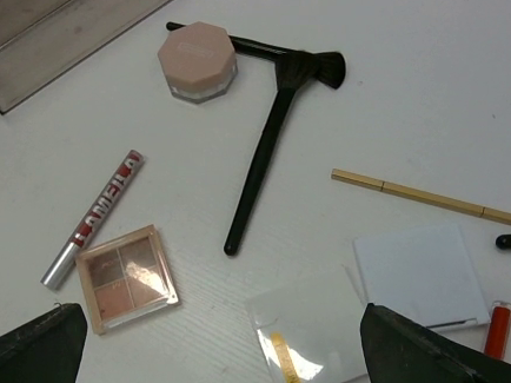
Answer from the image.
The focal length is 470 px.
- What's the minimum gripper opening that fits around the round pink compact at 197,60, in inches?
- I'd put it at 2.5in.
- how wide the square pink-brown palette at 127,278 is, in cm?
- Approximately 6.9cm.
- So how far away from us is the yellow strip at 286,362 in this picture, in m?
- 0.312m or so.
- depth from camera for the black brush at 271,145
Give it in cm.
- The black brush at 271,145 sits about 37.3cm away.
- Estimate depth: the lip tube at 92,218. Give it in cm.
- The depth is 37.2cm.
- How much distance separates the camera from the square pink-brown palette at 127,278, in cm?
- I'd say 35.5cm.
